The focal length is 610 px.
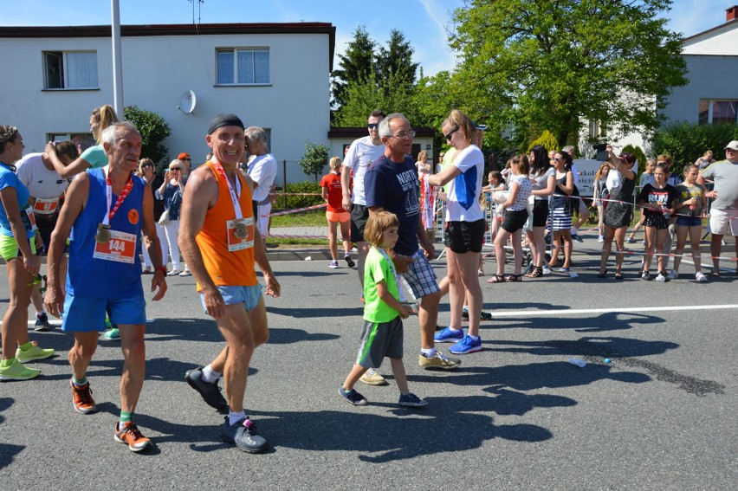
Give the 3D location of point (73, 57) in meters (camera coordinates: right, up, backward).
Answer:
(-11.57, 7.35, -23.95)

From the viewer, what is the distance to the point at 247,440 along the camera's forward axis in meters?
3.48

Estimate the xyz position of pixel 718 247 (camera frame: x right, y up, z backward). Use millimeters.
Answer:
(5445, -27, -9539)

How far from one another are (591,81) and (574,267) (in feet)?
50.0

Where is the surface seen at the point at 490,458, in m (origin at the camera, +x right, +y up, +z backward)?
(0.68, -1.19, -3.42)

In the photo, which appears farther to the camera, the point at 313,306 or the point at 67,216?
the point at 313,306

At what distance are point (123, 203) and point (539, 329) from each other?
13.8 ft

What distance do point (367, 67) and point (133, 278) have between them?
148ft

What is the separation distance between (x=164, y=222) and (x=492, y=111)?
1898 centimetres

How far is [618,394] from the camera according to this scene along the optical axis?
4387mm

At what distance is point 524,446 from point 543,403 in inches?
28.3

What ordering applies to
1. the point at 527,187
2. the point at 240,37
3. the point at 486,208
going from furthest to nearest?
the point at 240,37, the point at 486,208, the point at 527,187

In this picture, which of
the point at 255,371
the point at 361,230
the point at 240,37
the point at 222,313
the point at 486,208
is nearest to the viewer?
the point at 222,313

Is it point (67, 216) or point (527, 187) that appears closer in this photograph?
point (67, 216)

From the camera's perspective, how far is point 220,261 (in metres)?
3.46

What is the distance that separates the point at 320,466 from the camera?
132 inches

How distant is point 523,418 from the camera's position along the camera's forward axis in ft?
13.0

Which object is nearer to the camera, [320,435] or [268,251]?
[320,435]

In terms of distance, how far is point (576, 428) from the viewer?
12.5 feet

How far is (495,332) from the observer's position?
20.0 feet

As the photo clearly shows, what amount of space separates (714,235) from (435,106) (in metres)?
18.2

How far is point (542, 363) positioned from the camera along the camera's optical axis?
514 cm

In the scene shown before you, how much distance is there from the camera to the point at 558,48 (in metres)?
23.1
